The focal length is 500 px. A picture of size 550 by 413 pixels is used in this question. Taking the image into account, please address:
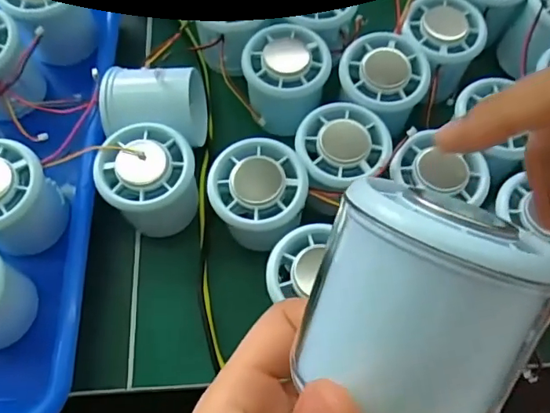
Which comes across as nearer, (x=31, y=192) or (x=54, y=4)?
(x=31, y=192)

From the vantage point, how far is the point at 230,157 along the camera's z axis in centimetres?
29.6

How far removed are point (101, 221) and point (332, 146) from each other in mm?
157

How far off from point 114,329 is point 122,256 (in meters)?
0.046

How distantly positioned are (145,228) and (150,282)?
0.035 m

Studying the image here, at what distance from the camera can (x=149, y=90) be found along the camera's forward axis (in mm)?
314

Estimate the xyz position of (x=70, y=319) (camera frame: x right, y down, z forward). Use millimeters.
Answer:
(-115, 63, 283)

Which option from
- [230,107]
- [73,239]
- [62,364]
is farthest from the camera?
[230,107]

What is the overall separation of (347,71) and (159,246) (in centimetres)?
16.8

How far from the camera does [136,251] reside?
330 mm

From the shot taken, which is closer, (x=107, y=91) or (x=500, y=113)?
(x=500, y=113)

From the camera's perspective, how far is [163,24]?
0.410 m

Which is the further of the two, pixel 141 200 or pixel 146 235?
pixel 146 235

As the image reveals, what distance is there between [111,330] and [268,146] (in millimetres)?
149

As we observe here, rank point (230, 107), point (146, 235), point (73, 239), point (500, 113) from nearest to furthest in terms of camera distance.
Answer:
point (500, 113), point (73, 239), point (146, 235), point (230, 107)

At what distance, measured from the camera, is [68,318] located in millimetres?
283

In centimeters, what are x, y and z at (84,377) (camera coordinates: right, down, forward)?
(-11.3, 10.2, 30.1)

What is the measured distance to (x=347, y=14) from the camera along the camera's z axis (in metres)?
0.343

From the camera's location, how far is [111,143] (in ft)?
0.983

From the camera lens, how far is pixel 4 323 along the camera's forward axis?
0.988 ft

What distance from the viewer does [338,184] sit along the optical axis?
11.54 inches

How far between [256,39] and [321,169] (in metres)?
0.100

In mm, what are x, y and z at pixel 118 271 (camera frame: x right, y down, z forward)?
(-100, 41, 324)
